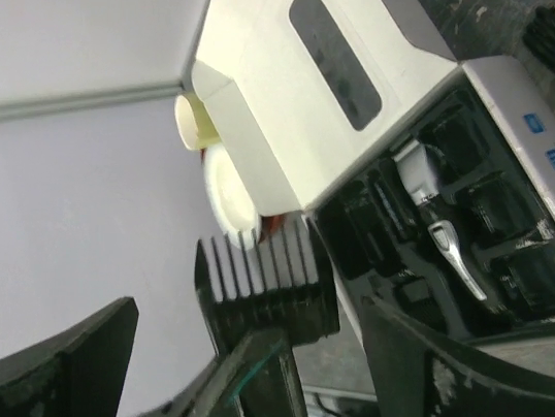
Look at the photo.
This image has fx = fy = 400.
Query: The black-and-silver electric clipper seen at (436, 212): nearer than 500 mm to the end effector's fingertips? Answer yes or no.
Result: Yes
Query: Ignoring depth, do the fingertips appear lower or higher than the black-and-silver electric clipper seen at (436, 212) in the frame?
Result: Lower
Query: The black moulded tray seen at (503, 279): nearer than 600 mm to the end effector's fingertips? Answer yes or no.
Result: Yes
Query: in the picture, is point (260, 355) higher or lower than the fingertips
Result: Lower
